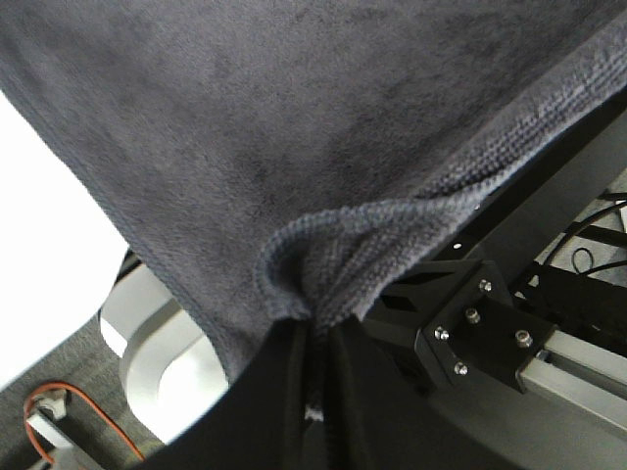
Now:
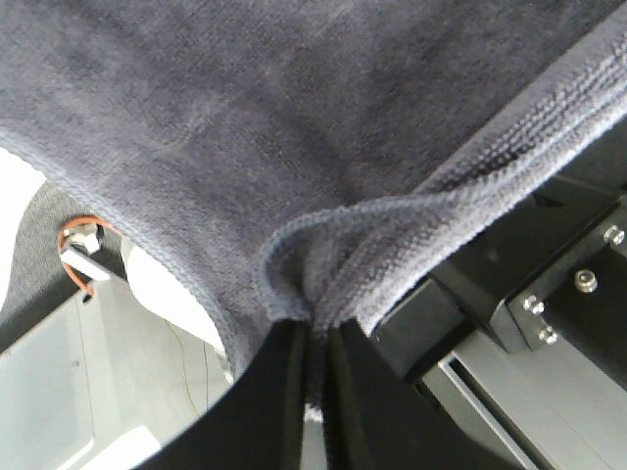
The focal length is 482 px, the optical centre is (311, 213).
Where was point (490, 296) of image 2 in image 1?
[410, 329]
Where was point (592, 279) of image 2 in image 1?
[475, 313]
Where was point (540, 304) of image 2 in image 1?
[445, 331]
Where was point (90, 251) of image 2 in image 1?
[56, 417]
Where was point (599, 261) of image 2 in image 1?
[479, 304]
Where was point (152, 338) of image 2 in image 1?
out of view
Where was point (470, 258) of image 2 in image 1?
[401, 315]
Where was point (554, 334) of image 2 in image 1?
[464, 366]
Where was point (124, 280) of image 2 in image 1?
[86, 452]
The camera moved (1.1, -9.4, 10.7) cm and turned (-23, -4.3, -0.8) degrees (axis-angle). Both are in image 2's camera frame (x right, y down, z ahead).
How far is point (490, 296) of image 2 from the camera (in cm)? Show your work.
In image 1: (410, 329)
Lens distortion: small
Corrected for the turn = (410, 329) rotated by (23, 4.3, 0.8) degrees = (447, 134)
Parallax in y = 134 - 296 = -162 px
Pixels from centre = 134 - 213 = -79 px
Depth = (focal length · move down - pixels from centre · move ahead) / parallax = (482 · (-9.4) - (-79) · 10.7) / (-162) = (-4530.8 - (-845.3)) / (-162) = -3685.5 / (-162) = 22.8 cm
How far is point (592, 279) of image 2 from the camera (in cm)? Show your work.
In image 1: (475, 313)
Lens distortion: small
Corrected for the turn = (475, 313) rotated by (23, 4.3, 0.8) degrees = (516, 119)
Parallax in y = 119 - 279 = -160 px
Pixels from centre = 119 - 213 = -94 px
Depth = (focal length · move down - pixels from centre · move ahead) / parallax = (482 · (-9.4) - (-94) · 10.7) / (-160) = (-4530.8 - (-1005.8)) / (-160) = -3525 / (-160) = 22.0 cm
